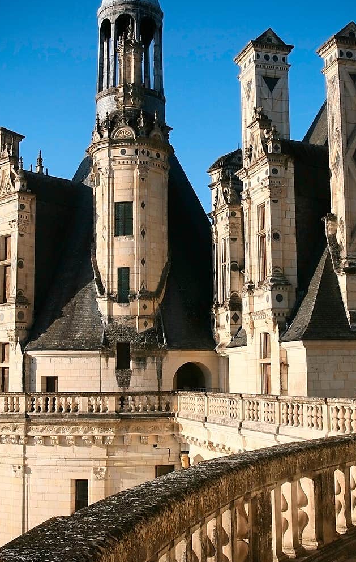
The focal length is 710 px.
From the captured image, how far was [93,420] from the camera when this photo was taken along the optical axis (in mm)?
27473

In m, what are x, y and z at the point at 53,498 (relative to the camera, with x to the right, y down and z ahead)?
(-4.93, 8.62, 28.31)

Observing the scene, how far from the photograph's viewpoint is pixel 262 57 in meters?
31.1

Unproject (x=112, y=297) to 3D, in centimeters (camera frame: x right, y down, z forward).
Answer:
(-309, 77, 3351)

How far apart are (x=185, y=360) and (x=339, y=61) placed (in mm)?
15268

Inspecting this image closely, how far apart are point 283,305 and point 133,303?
9.49 meters

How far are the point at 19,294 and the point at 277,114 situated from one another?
14690 mm

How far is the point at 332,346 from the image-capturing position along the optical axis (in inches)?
922

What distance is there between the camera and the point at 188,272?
36.2 metres

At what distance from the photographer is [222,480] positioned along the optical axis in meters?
4.90

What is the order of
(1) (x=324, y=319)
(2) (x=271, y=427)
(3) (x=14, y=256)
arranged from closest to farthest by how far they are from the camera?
(2) (x=271, y=427) < (1) (x=324, y=319) < (3) (x=14, y=256)

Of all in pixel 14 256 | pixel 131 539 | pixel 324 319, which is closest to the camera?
pixel 131 539

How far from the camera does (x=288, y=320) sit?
25942mm

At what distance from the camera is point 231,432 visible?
2092cm

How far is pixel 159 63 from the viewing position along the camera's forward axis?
4413 cm

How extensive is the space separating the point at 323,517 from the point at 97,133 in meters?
30.1

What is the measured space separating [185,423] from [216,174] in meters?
15.0

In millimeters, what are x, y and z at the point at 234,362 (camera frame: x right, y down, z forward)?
(2516, 3621, 31421)

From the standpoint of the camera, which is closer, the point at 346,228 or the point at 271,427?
the point at 271,427

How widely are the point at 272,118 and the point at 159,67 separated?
50.8ft

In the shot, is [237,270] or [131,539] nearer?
[131,539]

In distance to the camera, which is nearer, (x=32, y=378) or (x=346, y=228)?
(x=346, y=228)

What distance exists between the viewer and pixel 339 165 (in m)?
25.2
